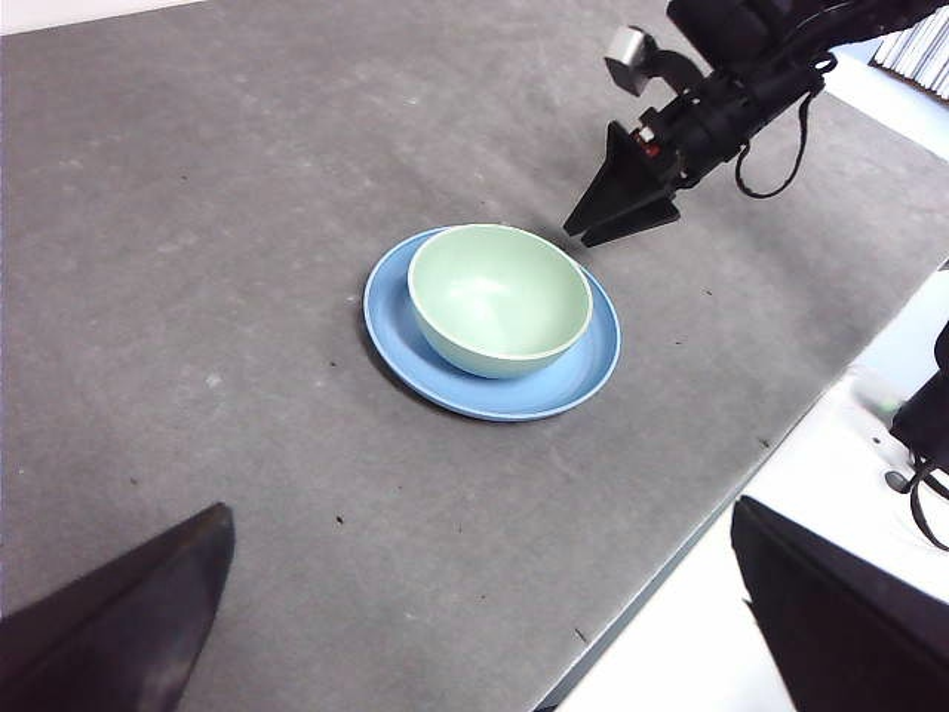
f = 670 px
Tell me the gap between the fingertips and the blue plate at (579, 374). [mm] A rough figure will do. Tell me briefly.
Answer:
Around 389 mm to the blue plate at (579, 374).
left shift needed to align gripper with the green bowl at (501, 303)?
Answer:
Nope.
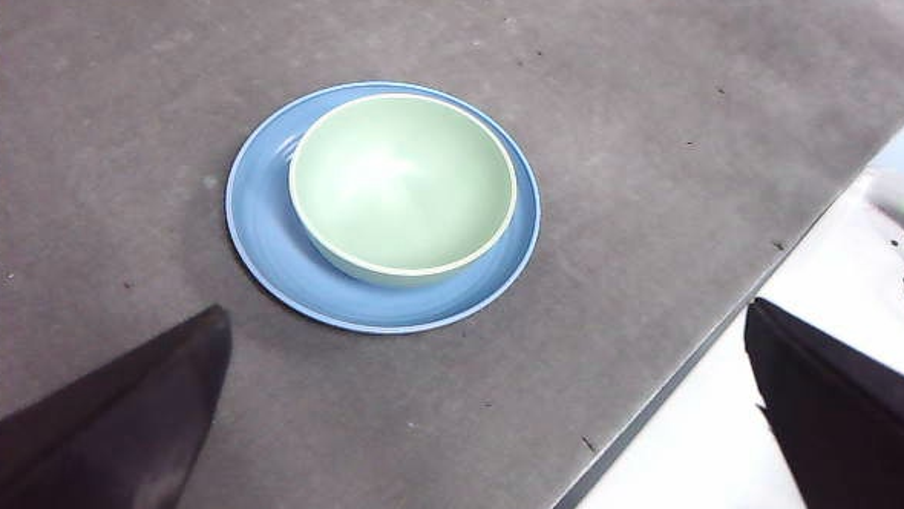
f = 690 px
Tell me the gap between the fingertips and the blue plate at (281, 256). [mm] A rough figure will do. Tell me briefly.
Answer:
Around 333 mm to the blue plate at (281, 256).
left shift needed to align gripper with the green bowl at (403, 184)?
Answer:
Yep.
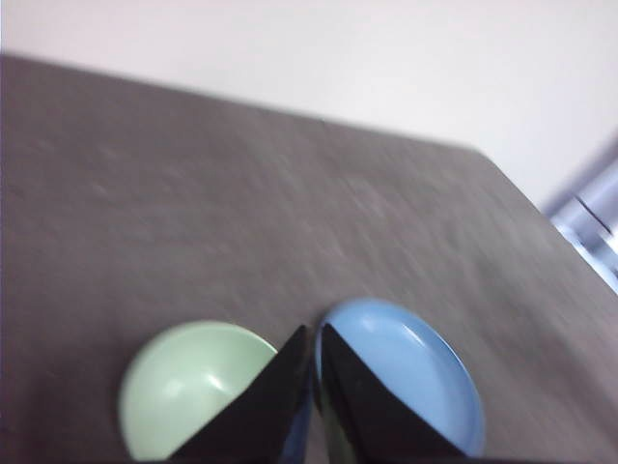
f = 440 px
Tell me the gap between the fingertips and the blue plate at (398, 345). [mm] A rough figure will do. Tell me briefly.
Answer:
Around 423 mm to the blue plate at (398, 345).
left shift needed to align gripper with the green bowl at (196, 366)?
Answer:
Yep.
